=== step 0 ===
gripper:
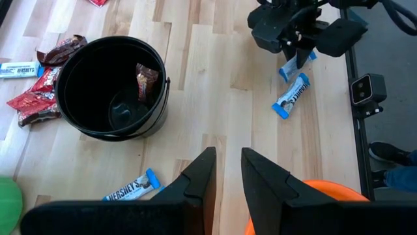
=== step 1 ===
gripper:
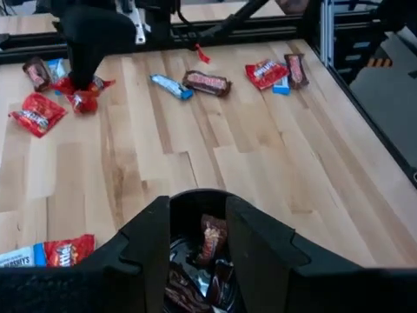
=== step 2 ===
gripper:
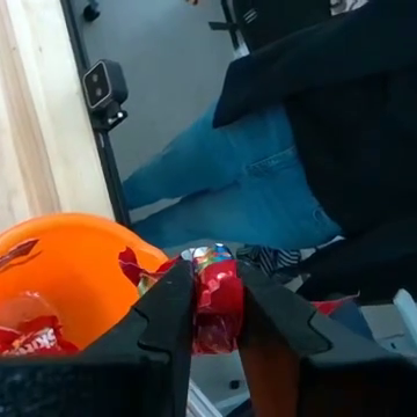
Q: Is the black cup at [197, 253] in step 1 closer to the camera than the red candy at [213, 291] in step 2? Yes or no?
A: no
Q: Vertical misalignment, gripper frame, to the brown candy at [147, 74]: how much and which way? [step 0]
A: up by 0.008m
